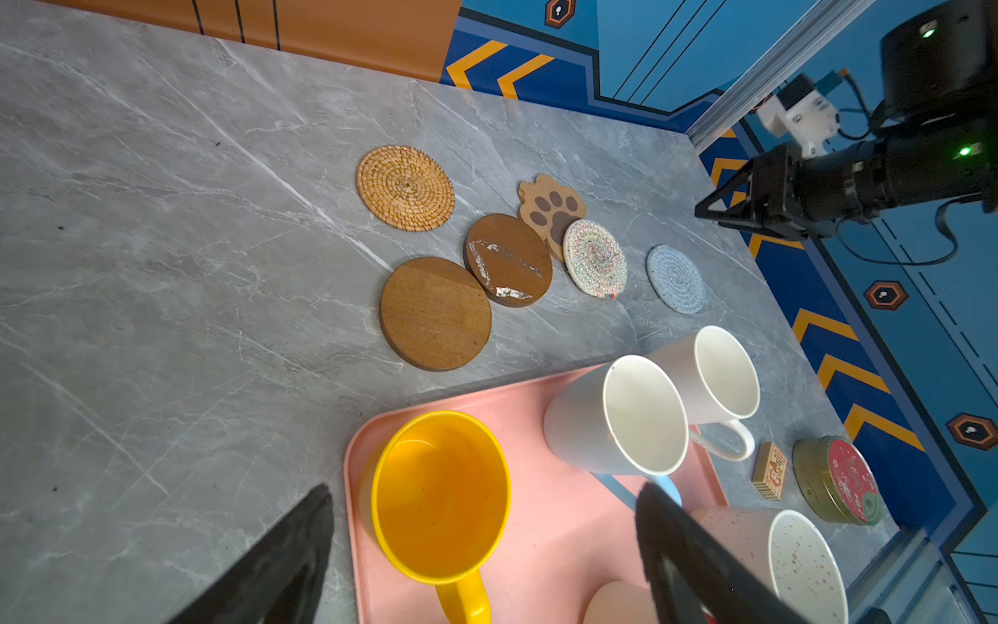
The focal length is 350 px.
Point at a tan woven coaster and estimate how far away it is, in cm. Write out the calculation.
Position in the image: (403, 185)
Endpoints: (366, 155), (445, 221)
Size in pixels = sqrt((445 - 366)^2 + (221 - 155)^2) = 103 px
Actual size: about 10.7 cm
Depth = focal length * actual size / size in pixels = 350 * 10.7 / 103 = 36.4 cm
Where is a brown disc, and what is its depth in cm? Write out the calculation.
Position in the image: (434, 310)
Endpoints: (399, 267), (469, 361)
Size in pixels = sqrt((469 - 399)^2 + (361 - 267)^2) = 117 px
Actual size: about 10.7 cm
Depth = focal length * actual size / size in pixels = 350 * 10.7 / 117 = 32.0 cm
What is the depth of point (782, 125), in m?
0.365
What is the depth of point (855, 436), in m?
0.594
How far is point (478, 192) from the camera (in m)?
0.434
